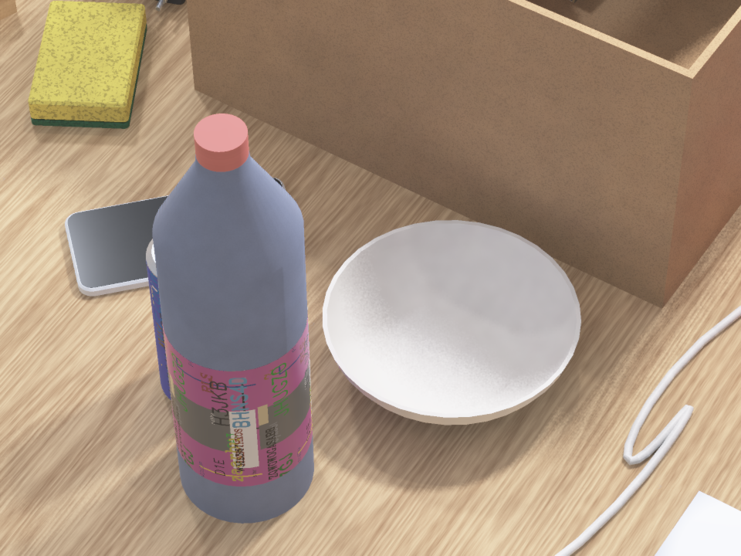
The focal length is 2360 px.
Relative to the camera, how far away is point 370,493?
1.53 metres

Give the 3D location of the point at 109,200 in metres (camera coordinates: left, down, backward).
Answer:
(0.188, -0.056, -1.700)

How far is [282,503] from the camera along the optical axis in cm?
150.8

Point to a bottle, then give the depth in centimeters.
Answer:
(235, 330), 136.8 centimeters

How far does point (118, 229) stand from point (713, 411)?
437 millimetres

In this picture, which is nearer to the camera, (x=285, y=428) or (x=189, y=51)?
(x=285, y=428)

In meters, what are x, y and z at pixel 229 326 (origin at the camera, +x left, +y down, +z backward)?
(0.082, 0.028, -1.364)

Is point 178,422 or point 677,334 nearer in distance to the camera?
point 178,422

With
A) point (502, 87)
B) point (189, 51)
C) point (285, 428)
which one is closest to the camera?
point (285, 428)

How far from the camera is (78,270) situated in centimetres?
164.5

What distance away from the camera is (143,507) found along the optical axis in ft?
4.99

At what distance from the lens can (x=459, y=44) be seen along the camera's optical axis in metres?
1.57

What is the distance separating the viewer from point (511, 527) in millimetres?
1508

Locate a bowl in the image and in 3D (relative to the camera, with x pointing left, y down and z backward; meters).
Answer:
(451, 321), at (-0.056, 0.030, -1.617)

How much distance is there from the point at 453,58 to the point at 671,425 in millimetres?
284

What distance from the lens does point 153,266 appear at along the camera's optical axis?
1481mm

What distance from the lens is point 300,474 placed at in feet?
4.94

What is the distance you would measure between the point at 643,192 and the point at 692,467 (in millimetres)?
184

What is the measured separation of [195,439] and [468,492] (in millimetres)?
188
